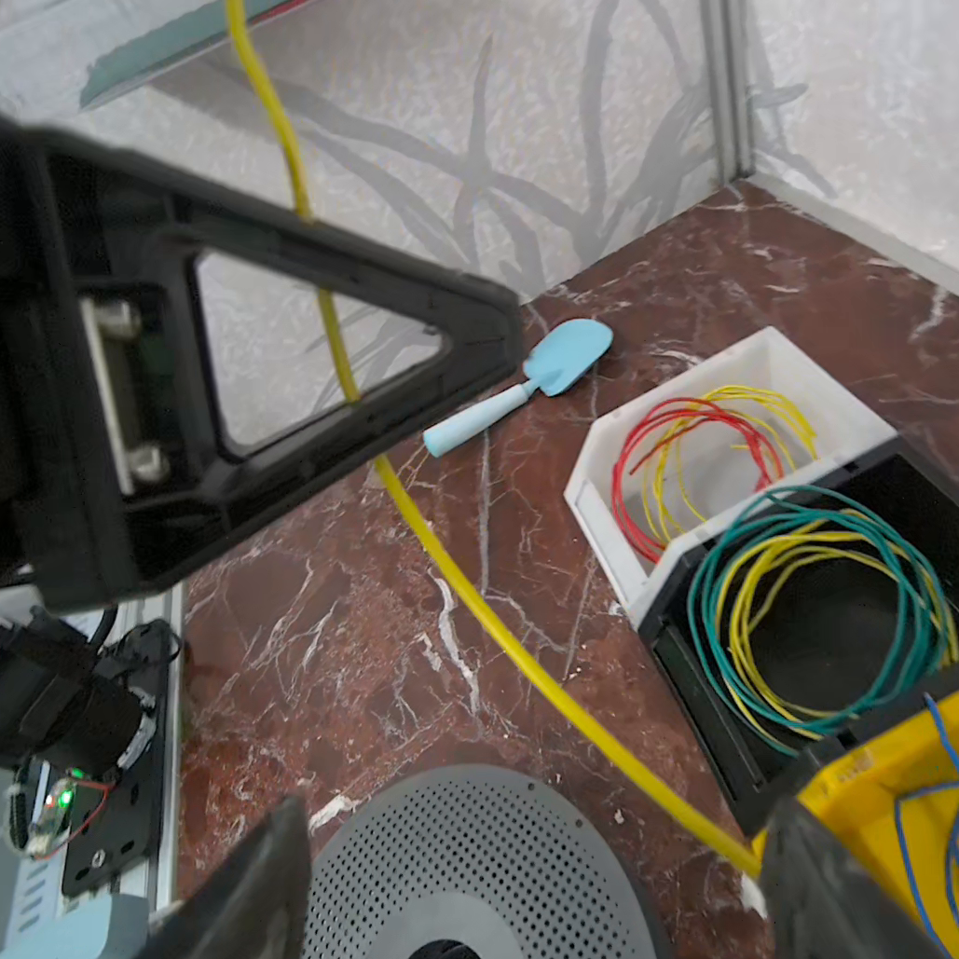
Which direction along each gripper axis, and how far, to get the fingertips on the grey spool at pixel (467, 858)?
Left by 2.7 centimetres, down by 21.4 centimetres, forward by 13.4 centimetres.
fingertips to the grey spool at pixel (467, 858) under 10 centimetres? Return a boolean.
False
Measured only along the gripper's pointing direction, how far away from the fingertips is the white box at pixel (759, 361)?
36.2 centimetres.
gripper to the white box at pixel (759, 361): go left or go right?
Right.
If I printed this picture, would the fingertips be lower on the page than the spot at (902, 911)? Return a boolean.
False.
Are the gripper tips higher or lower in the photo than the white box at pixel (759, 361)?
Lower.
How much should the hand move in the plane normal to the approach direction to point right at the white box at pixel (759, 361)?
Right by 16.7 centimetres, down by 5.0 centimetres.
